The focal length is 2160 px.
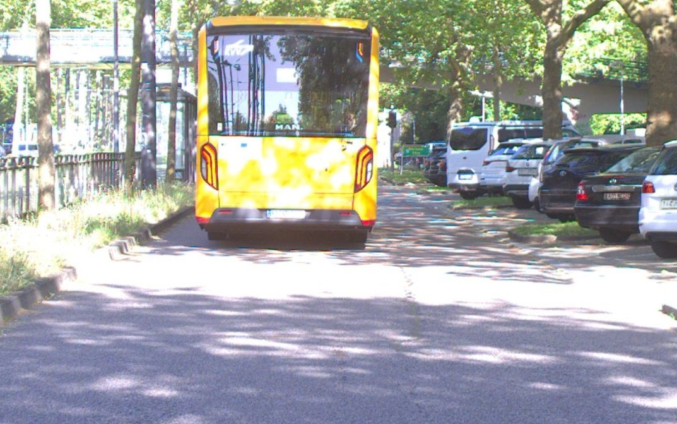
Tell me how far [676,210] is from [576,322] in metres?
9.06

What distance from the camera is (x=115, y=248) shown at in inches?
1034

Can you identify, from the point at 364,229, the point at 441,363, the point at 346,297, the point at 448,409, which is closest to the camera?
the point at 448,409

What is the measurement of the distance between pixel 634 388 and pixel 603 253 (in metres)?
15.1

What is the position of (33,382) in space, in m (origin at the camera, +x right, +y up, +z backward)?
(-1.87, -1.04, -13.23)

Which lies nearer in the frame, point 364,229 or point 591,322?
point 591,322

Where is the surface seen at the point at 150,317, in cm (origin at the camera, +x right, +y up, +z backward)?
(-160, -89, -1836)

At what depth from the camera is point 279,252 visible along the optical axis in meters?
28.1

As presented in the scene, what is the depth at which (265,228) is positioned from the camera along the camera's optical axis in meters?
31.1

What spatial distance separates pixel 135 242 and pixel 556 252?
227 inches

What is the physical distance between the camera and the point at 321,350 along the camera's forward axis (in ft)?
51.0

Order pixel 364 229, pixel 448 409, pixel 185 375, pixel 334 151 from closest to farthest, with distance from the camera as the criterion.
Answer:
1. pixel 448 409
2. pixel 185 375
3. pixel 334 151
4. pixel 364 229

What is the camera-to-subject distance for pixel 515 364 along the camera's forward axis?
14.8 m

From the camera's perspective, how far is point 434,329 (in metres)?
17.5

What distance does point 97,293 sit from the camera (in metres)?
20.5

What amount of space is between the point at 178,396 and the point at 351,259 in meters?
14.3

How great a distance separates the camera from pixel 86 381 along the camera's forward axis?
13300 mm

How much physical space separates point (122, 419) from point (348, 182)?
1788cm

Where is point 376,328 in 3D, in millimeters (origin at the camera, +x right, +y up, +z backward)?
(305, -935, -17414)

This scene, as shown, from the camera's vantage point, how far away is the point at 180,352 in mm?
15182

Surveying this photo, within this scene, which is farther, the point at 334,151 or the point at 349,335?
the point at 334,151

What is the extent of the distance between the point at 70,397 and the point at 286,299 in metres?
7.72

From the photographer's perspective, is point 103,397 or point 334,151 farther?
point 334,151
